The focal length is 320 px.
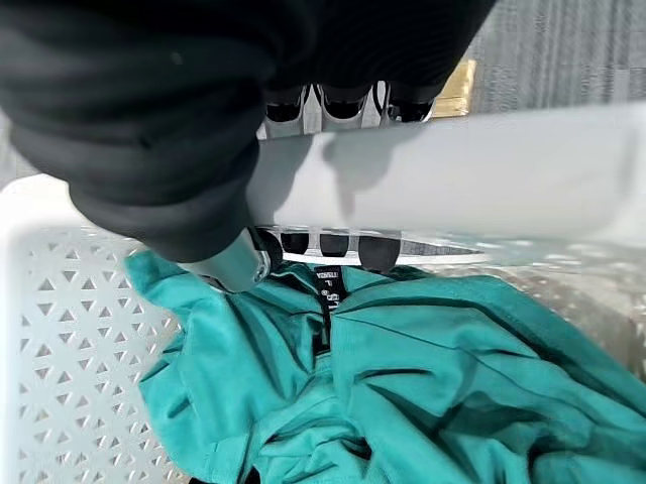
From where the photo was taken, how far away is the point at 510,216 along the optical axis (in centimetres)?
8.1

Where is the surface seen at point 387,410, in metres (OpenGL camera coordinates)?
(0.040, -0.077, -0.160)

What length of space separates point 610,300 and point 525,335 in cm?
4.1

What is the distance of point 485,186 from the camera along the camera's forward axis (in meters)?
0.078

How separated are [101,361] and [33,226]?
83 millimetres

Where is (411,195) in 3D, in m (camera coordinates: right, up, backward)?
(0.028, 0.017, -0.086)

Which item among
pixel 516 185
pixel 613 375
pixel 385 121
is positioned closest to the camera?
pixel 516 185

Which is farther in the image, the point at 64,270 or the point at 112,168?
the point at 64,270

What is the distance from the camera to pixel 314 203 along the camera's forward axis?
95 millimetres

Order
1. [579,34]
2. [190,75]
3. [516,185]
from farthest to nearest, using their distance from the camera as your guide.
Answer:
[579,34] → [516,185] → [190,75]

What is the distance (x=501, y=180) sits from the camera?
76 mm

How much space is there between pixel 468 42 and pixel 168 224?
0.077m

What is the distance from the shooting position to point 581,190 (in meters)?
0.073

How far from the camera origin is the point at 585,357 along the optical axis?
0.489 feet

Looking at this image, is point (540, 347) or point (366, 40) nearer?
point (366, 40)

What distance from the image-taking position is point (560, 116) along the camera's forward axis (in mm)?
72

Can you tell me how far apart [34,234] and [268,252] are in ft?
0.364

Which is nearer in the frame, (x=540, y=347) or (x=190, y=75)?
(x=190, y=75)

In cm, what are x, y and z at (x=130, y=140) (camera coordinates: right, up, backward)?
(-2.6, 1.7, -4.7)

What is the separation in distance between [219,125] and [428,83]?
0.200ft

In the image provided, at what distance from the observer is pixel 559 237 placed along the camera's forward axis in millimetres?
84

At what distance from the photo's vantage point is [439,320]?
0.162 metres

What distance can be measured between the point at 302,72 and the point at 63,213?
0.127 m
